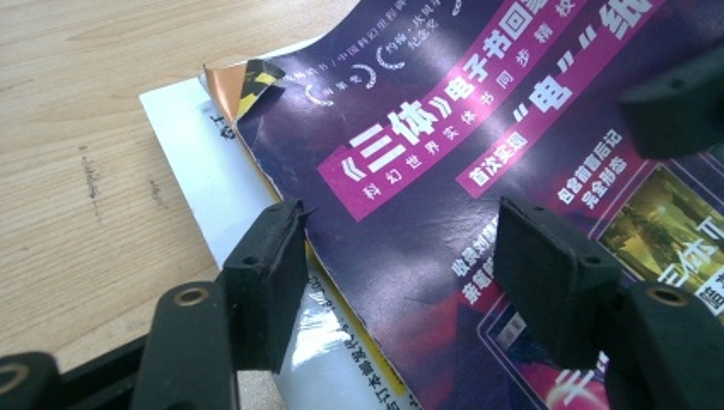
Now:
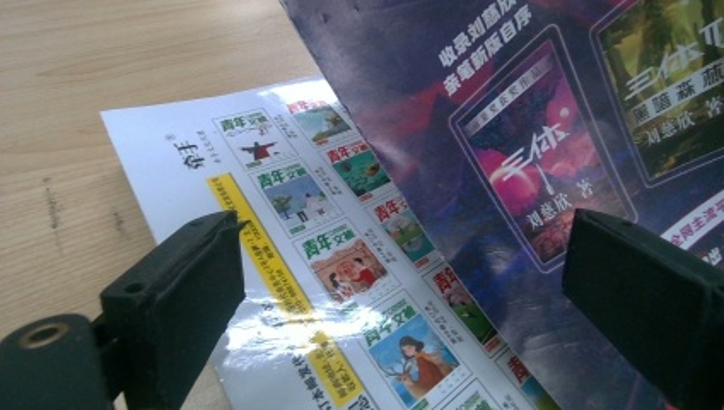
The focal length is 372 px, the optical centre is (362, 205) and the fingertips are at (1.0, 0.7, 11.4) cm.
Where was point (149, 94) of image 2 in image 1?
[179, 54]
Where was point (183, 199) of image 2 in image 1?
[221, 174]
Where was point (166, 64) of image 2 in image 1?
[196, 25]
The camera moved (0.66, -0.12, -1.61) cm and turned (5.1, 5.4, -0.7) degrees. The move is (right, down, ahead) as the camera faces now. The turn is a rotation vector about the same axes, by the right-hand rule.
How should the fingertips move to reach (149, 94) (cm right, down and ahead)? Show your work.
In image 1: (179, 54)
Lens distortion: small, but the point shifts too little to triangulate reliably
Depth ≈ 20.2 cm
Right of the camera ≈ -11.7 cm
Down from the camera ≈ -6.1 cm
From the fingertips = (right, down, depth) − fingertips = (-11.7, -6.1, 20.2) − (1.0, 0.7, 11.4) = (-12.7, -6.8, 8.8) cm
Between the fingers? no
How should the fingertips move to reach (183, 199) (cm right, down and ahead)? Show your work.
In image 1: (221, 174)
Lens distortion: small
Corrected for the turn = (221, 174) rotated by (-5.1, -5.4, 0.7) degrees = (180, 205)
Parallax in y = 205 − 199 = 6 px, too small to triangulate
Depth ≈ 13.5 cm
Right of the camera = (x − centre x) × depth / focal length = (183 − 362) × 13.5 / 372 = -6.5 cm
Down from the camera = (y − centre y) × depth / focal length = (199 − 205) × 13.5 / 372 = -0.2 cm
From the fingertips = (right, down, depth) − fingertips = (-6.5, -0.2, 13.5) − (1.0, 0.7, 11.4) = (-7.5, -0.9, 2.1) cm
Between the fingers? no
